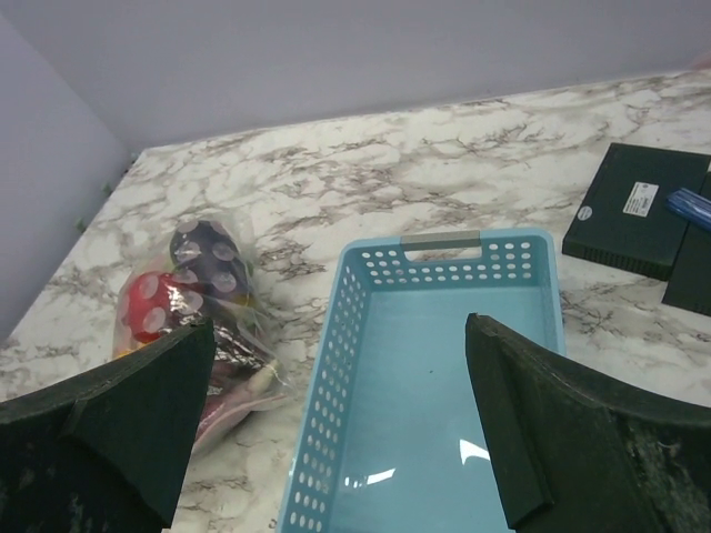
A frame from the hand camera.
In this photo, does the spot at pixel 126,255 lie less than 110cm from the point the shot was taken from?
yep
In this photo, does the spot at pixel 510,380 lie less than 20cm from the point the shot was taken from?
yep
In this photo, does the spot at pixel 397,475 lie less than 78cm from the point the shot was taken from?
yep
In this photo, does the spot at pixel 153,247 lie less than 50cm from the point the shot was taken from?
nope
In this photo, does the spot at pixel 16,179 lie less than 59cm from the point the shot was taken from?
nope
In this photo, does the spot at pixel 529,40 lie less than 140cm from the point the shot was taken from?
yep
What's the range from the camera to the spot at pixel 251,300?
48.4cm
